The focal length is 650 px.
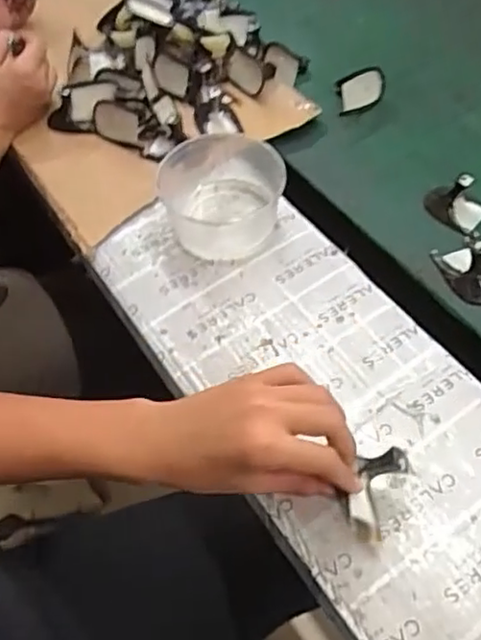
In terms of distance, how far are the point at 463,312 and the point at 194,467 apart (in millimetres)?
300

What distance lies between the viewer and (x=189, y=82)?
0.751 meters

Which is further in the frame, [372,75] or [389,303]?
[372,75]

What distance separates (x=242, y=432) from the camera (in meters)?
0.411

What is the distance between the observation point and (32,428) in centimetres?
44.6

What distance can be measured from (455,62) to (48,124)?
20.47 inches

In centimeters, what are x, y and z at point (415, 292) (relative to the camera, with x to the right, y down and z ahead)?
(17.1, -2.8, 63.7)

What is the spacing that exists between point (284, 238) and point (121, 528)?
0.309 m

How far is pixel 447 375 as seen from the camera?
0.538m

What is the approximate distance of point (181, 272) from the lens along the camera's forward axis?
2.022 ft

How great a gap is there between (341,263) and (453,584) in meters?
0.281

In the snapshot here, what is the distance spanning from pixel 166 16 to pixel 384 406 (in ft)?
1.838

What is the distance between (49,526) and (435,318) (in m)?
0.412

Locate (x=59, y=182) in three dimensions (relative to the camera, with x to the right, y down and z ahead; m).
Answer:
(-0.197, -0.149, 0.697)

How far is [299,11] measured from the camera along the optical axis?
1161 mm

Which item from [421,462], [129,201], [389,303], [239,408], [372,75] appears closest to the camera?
[239,408]

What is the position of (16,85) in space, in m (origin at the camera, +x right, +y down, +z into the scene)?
(-0.249, -0.260, 0.704)

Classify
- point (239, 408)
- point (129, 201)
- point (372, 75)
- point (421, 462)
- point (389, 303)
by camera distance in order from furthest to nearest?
point (372, 75)
point (129, 201)
point (389, 303)
point (421, 462)
point (239, 408)

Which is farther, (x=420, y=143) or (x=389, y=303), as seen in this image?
(x=420, y=143)

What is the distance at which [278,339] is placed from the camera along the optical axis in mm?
567

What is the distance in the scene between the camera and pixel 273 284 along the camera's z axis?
0.600 meters

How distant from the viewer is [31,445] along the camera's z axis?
1.443 ft
